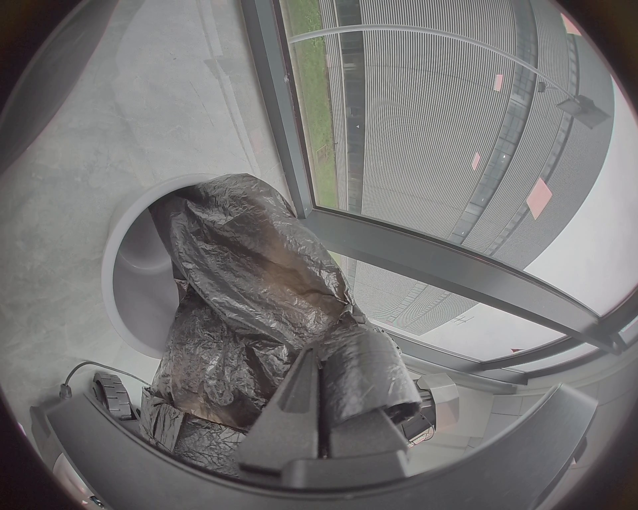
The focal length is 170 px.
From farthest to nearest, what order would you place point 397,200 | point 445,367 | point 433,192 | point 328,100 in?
point 445,367
point 397,200
point 433,192
point 328,100

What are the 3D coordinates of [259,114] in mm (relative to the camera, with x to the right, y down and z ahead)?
(-168, -397, 385)

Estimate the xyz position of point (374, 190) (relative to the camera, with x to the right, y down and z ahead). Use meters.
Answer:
(0.199, -0.234, 0.574)

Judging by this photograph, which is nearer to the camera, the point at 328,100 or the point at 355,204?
the point at 328,100

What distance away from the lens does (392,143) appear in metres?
0.417

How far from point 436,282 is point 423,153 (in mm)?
423

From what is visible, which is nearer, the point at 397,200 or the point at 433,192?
the point at 433,192

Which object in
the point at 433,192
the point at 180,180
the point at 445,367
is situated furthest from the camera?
the point at 445,367

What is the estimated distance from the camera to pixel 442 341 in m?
1.319

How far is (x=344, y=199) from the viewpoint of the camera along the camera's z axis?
67.2 centimetres

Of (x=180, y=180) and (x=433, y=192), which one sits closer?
(x=180, y=180)

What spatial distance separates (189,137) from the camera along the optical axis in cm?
26.3

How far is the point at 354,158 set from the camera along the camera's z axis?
1.679 ft

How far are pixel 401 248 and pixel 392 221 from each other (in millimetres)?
122

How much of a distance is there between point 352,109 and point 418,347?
6.515ft

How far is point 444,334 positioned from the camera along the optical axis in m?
1.192

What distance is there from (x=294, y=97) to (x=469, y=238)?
761mm

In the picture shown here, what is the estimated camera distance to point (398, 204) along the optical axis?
1.880 feet

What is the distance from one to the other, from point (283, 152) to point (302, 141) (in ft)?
0.273

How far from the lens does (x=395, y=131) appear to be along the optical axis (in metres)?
0.384

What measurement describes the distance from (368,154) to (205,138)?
17.79 inches

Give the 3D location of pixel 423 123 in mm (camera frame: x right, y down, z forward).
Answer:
(269, -341, 330)

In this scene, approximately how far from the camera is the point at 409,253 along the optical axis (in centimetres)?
57.7
